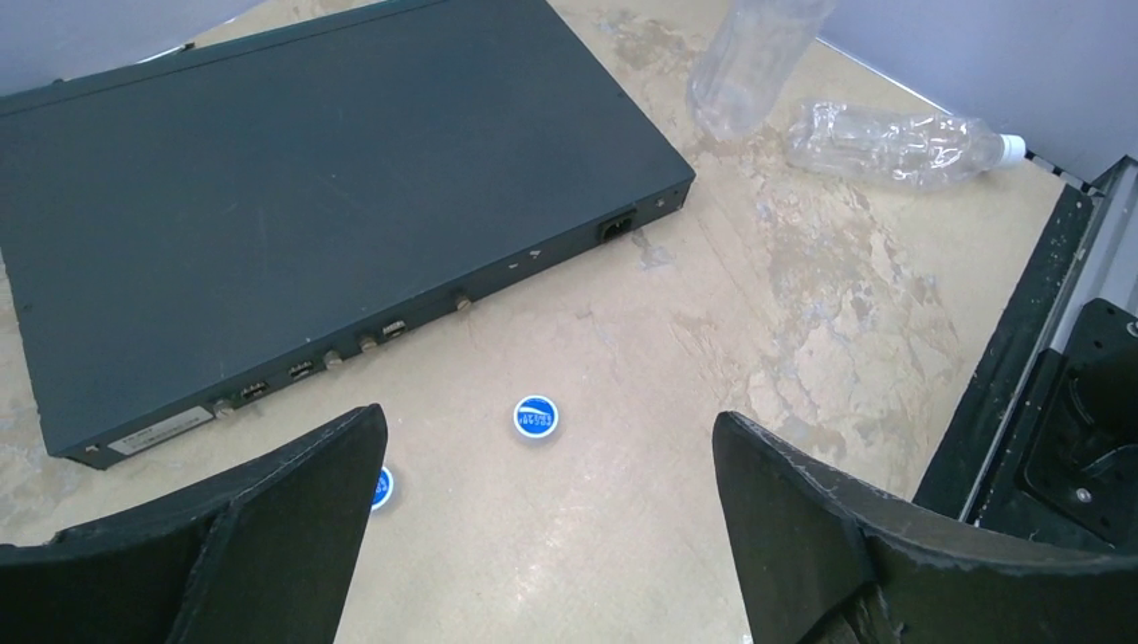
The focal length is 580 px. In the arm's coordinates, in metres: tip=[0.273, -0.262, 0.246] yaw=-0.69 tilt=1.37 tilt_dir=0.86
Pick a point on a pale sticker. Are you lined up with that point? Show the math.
Pale sticker: at (179, 423)
Going straight down, the gripper lands at: (531, 559)
Offset right in the image ≈ -0.216 m
Offset up in the image ≈ 0.070 m
Image right, in the arm's axes = (cos(yaw), sin(yaw)) = (cos(-0.69), sin(-0.69)) = (0.771, -0.637)
Image up, in the arm's axes = (-sin(yaw), cos(yaw)) = (0.637, 0.771)
Move = offset right × image right + offset up × image up = -0.216 × (0.771, -0.637) + 0.070 × (0.637, 0.771) = (-0.122, 0.192) m
Target = tip + move = (0.273, -0.262) + (-0.122, 0.192) = (0.151, -0.070) m
Distance to move = √((-0.122)² + 0.192²) = 0.227 m
Lined up (within 0.02 m)? 0.227 ≥ 0.02, so no
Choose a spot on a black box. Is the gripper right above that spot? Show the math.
Black box: at (290, 187)
Going straight down, the gripper lands at: (531, 559)
Offset right in the image ≈ -0.178 m
Offset up in the image ≈ 0.233 m
Image right, in the arm's axes = (cos(yaw), sin(yaw)) = (cos(-0.69), sin(-0.69)) = (0.771, -0.637)
Image up, in the arm's axes = (-sin(yaw), cos(yaw)) = (0.637, 0.771)
Move = offset right × image right + offset up × image up = -0.178 × (0.771, -0.637) + 0.233 × (0.637, 0.771) = (0.011, 0.293) m
Target = tip + move = (0.273, -0.262) + (0.011, 0.293) = (0.284, 0.031) m
Distance to move = √(0.011² + 0.293²) = 0.293 m
Lined up (within 0.02 m)? 0.293 ≥ 0.02, so no
